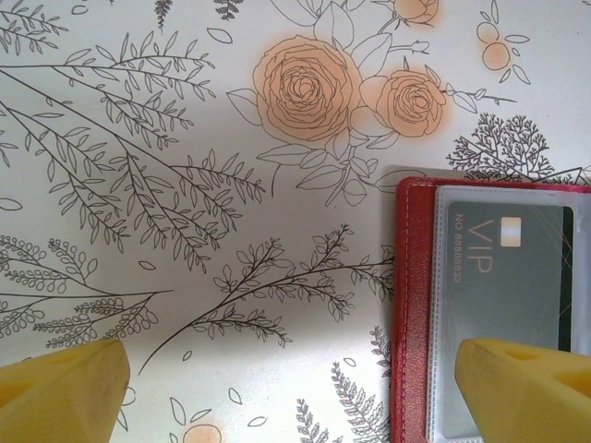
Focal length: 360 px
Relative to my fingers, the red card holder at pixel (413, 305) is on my right.
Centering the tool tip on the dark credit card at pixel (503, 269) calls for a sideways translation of 0.074 metres right.
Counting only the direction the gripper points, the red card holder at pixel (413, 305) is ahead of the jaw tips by 0.034 metres.
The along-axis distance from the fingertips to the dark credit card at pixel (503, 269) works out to 0.042 metres.
